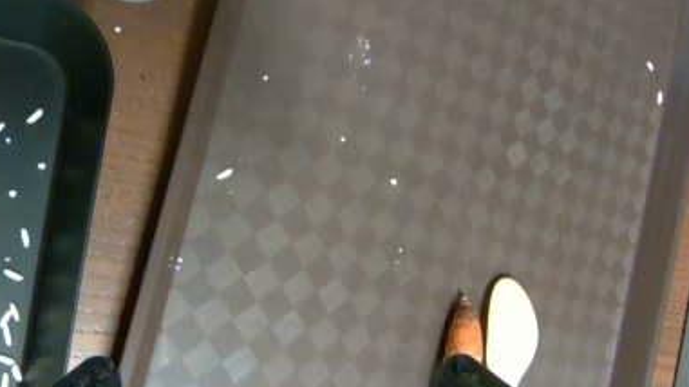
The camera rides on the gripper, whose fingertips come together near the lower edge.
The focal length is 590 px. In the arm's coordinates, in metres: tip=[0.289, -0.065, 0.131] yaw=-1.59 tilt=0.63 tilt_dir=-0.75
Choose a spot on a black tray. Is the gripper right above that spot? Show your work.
Black tray: pixel (18, 38)
Going straight down, the gripper lands at: (108, 263)
Gap right in the picture ~ -0.033 m
Gap up in the picture ~ 0.079 m
Picture right, in the arm's axes = (cos(yaw), sin(yaw)) = (cos(-1.59), sin(-1.59)) = (-0.019, -1.000)
Picture up, in the arm's axes = (-sin(yaw), cos(yaw)) = (1.000, -0.019)
Move = gap right * picture right + gap up * picture up = -0.033 * (-0.019, -1.000) + 0.079 * (1.000, -0.019) = (0.080, 0.031) m
New position = tip + move = (0.289, -0.065) + (0.080, 0.031) = (0.369, -0.034) m
Length of the move = sqrt(0.080**2 + 0.031**2) = 0.086 m
Lined up (within 0.02 m)? 0.086 >= 0.02, so no
